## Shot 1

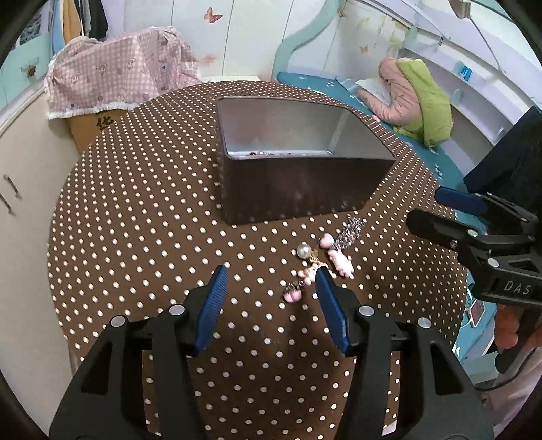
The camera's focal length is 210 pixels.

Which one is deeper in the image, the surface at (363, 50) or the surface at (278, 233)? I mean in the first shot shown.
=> The surface at (363, 50)
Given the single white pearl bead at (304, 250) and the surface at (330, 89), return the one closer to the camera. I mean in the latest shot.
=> The single white pearl bead at (304, 250)
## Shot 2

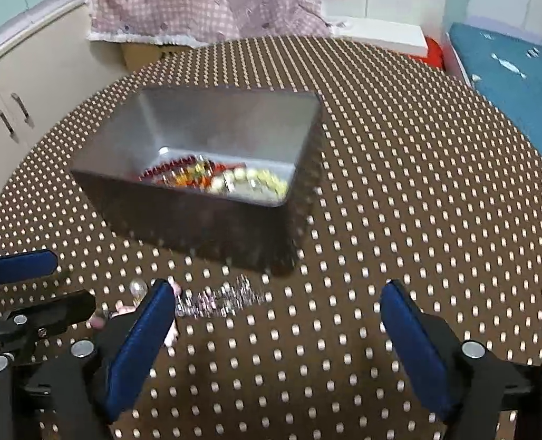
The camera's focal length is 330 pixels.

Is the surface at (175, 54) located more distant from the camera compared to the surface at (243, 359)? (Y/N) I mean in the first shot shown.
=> Y
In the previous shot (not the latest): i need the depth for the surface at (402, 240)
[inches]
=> 7.5 in
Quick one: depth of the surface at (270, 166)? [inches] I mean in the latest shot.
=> 9.8 in
